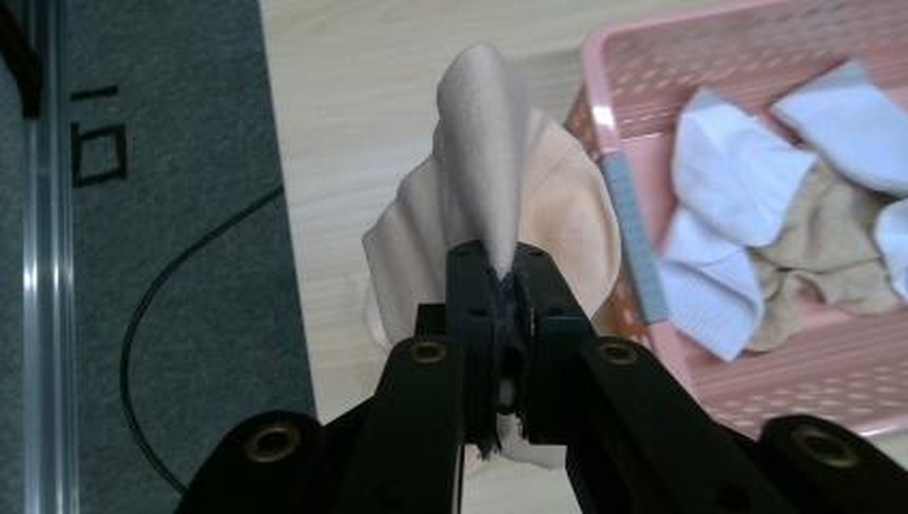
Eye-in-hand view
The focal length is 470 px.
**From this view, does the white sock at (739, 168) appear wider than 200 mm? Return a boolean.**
false

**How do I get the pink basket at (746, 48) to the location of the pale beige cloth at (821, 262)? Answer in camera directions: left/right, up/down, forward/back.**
right 44 mm, down 125 mm, forward 0 mm

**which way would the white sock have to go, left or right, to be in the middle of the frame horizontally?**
left

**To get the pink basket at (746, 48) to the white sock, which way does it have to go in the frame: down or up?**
down

